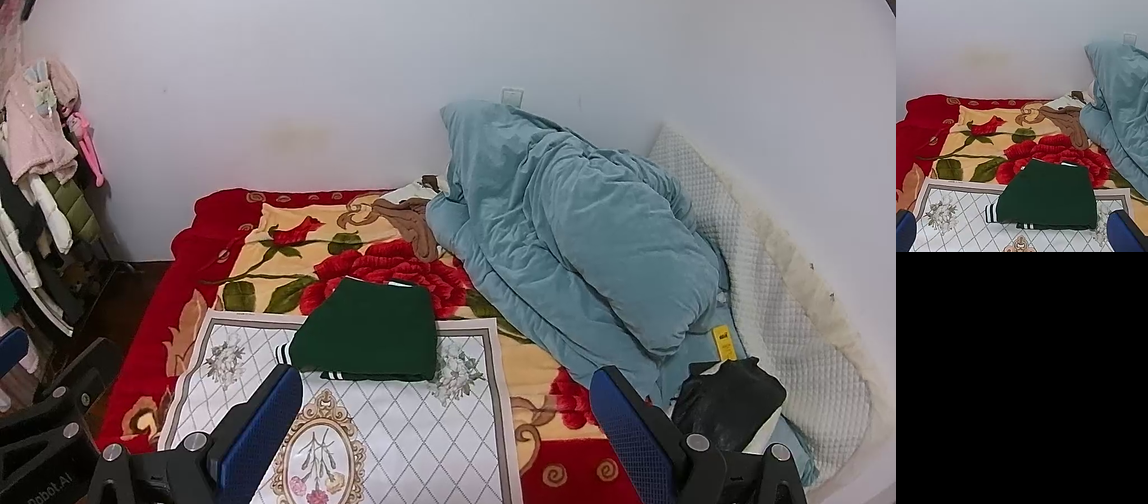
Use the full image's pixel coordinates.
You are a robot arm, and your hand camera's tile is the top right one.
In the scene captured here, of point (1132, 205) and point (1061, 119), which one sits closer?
point (1132, 205)

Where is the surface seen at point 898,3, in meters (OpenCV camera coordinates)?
(-0.667, -0.693, 1.060)

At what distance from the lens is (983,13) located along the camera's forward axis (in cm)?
111.2

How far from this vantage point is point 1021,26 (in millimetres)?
1149

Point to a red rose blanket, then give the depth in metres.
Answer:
(977, 147), 1.085 metres

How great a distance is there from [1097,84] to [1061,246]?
2.522ft

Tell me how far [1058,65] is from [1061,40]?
14.4cm

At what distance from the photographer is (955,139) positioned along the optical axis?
3.677 feet

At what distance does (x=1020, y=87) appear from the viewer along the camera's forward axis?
4.488 ft

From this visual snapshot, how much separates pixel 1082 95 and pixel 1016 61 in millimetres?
412

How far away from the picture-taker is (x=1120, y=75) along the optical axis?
0.978 m

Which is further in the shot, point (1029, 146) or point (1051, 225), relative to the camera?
point (1029, 146)

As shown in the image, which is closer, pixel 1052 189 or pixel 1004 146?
pixel 1052 189

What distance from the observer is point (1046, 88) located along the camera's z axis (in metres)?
1.361

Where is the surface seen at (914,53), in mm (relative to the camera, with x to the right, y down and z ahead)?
(-623, -438, 1252)

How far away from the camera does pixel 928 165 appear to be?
979mm

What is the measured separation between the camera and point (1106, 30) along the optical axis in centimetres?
112.1

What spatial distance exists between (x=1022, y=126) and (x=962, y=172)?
402 millimetres
